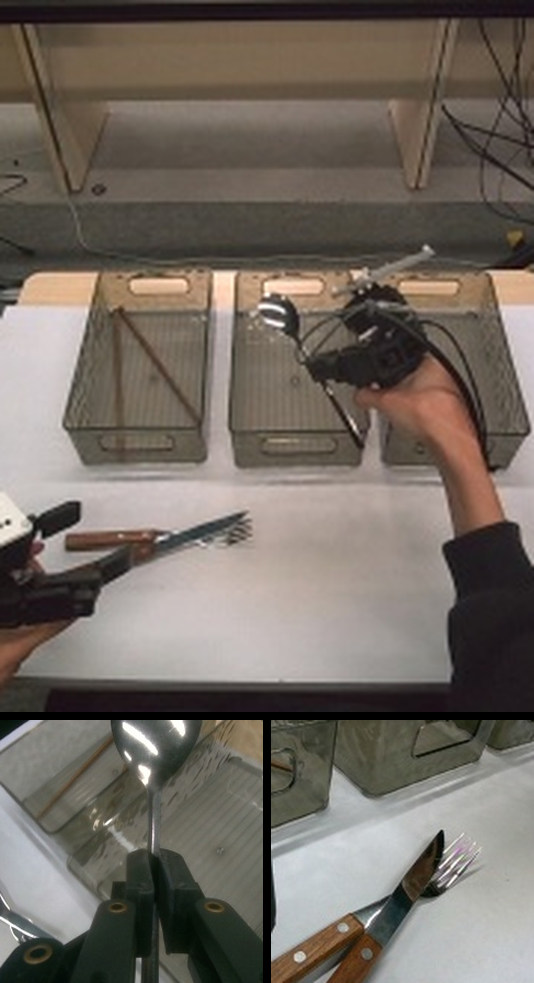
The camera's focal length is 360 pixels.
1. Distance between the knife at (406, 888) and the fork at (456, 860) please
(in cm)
5.7 cm.
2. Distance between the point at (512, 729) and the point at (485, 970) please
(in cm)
27.1 cm.
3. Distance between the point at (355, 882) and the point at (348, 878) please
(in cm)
0.5 cm.
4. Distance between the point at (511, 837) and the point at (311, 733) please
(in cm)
17.6 cm.
